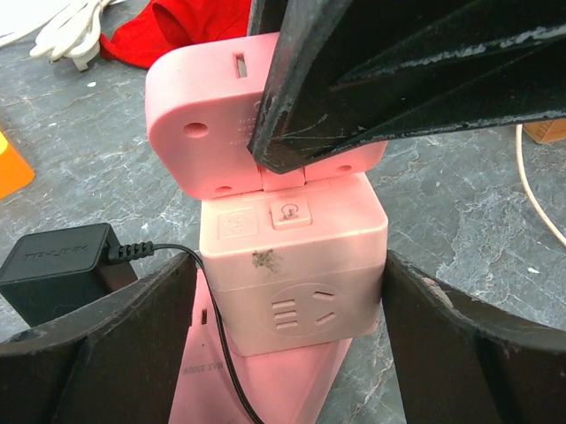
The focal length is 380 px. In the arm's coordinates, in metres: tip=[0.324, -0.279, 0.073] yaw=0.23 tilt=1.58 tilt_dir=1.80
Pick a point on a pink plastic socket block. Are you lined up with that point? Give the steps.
Pink plastic socket block: at (287, 377)
Where the gripper would land if lowered vertically: (287, 260)
Gap right in the image ≈ -0.002 m
Gap up in the image ≈ -0.038 m
Image right, in the arm's axes = (cos(yaw), sin(yaw)) = (cos(0.23), sin(0.23)) = (0.974, 0.228)
Image up, in the arm's axes = (-sin(yaw), cos(yaw)) = (-0.228, 0.974)
Move = gap right × image right + gap up × image up = -0.002 × (0.974, 0.228) + (-0.038) × (-0.228, 0.974) = (0.007, -0.037) m
Goal = tip + move = (0.324, -0.279) + (0.007, -0.037) = (0.331, -0.316) m
Distance to move = √(0.007² + (-0.037)²) = 0.038 m
Lined up (within 0.02 m)? 0.038 ≥ 0.02, so no
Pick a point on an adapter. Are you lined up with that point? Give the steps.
Adapter: at (56, 274)
Where the gripper would land if lowered vertically: (287, 260)
Gap right in the image ≈ -0.075 m
Gap up in the image ≈ -0.017 m
Image right, in the arm's axes = (cos(yaw), sin(yaw)) = (cos(0.23), sin(0.23)) = (0.974, 0.228)
Image up, in the arm's axes = (-sin(yaw), cos(yaw)) = (-0.228, 0.974)
Move = gap right × image right + gap up × image up = -0.075 × (0.974, 0.228) + (-0.017) × (-0.228, 0.974) = (-0.069, -0.034) m
Goal = tip + move = (0.324, -0.279) + (-0.069, -0.034) = (0.255, -0.313) m
Distance to move = √((-0.069)² + (-0.034)²) = 0.077 m
Lined up (within 0.02 m)? 0.077 ≥ 0.02, so no
